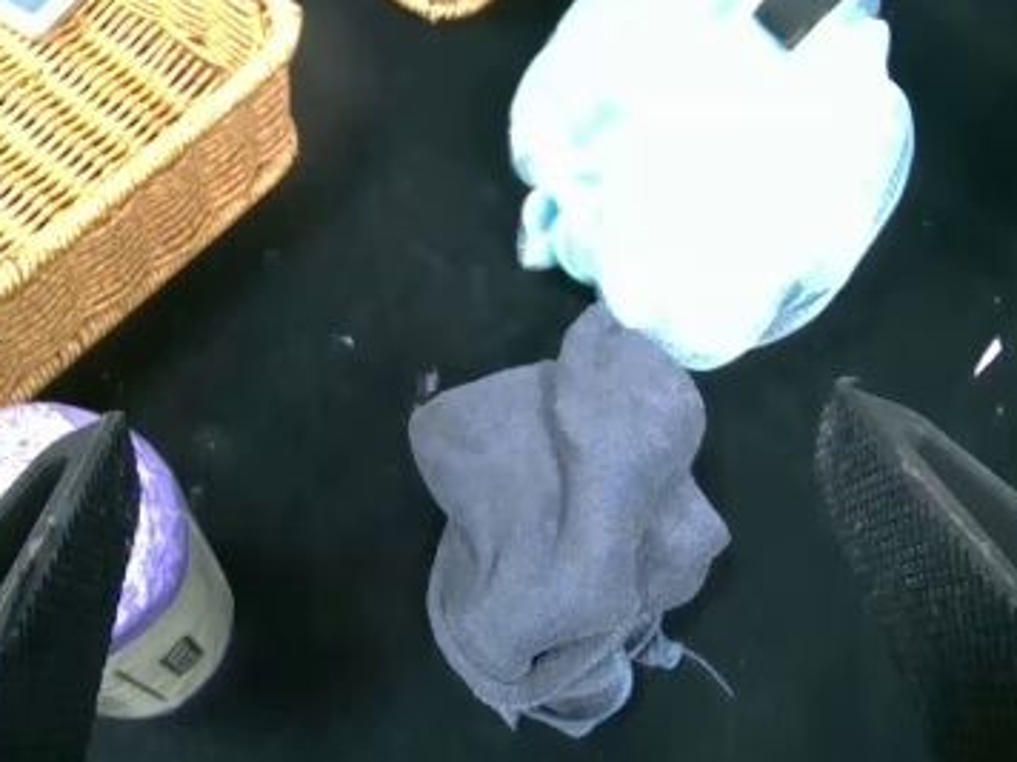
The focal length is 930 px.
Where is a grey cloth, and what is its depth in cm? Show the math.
Location: (555, 446)
Edges: (487, 378), (654, 667)
Size in the image = sqrt((654 - 487)^2 + (667 - 378)^2) = 334 px
Real size ≈ 11.3 cm
Depth = focal length * real size / size in the image = 930 * 11.3 / 334 = 31.5 cm
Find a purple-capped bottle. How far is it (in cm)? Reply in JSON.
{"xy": [175, 612], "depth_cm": 21.9}
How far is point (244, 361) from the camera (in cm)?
34.0
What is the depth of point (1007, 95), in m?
0.424
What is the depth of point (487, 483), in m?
0.283
